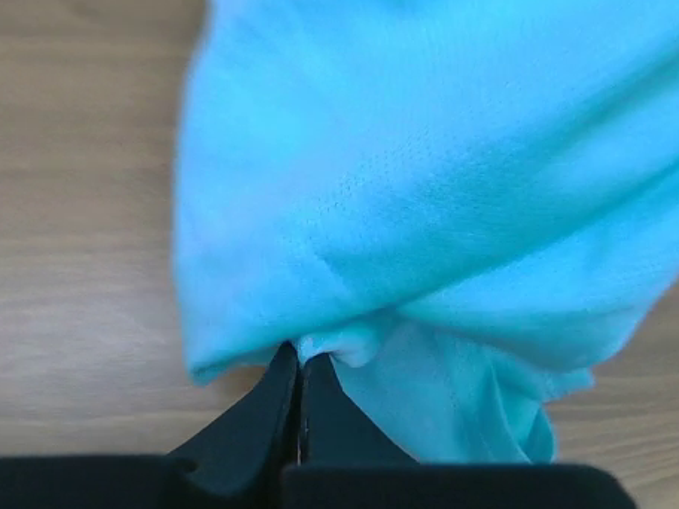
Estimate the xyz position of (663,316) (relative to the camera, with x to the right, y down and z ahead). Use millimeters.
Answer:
(136, 26, 245)

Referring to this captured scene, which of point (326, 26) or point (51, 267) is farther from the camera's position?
point (51, 267)

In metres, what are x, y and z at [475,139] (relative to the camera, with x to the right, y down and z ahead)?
(0.034, -0.028, 0.146)

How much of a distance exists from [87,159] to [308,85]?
0.315 ft

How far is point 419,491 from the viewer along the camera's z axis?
0.103ft

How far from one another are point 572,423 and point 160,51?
222 millimetres

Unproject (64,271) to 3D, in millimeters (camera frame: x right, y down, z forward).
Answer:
(-102, 6, 212)

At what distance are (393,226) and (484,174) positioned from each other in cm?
2.6

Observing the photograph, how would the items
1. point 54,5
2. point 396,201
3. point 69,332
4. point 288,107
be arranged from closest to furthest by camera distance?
point 396,201
point 288,107
point 69,332
point 54,5

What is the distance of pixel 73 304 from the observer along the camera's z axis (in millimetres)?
211

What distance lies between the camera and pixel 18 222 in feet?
0.70

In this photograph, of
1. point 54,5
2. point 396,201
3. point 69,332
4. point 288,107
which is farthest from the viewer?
point 54,5

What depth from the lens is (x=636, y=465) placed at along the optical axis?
0.752ft

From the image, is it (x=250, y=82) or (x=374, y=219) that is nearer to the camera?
(x=374, y=219)

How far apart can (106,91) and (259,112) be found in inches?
3.17

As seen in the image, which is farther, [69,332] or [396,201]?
[69,332]

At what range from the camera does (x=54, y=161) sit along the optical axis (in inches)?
8.69

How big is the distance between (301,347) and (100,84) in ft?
0.50

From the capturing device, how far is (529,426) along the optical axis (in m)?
0.22

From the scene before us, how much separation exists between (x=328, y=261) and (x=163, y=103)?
12.6cm

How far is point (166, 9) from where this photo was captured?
0.24 meters

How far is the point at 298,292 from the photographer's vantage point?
0.14 metres

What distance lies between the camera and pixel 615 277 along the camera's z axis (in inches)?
6.76
